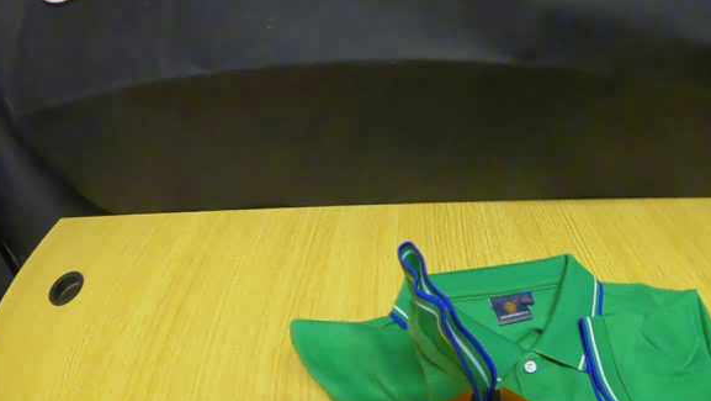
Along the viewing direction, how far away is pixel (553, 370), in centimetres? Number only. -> 21.5
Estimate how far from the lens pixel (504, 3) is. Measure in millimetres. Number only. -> 277
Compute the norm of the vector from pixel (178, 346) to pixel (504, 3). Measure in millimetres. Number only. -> 414
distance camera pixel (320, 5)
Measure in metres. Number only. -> 0.295
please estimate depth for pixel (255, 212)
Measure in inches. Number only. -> 16.9
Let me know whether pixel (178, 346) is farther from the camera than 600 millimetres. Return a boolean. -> False
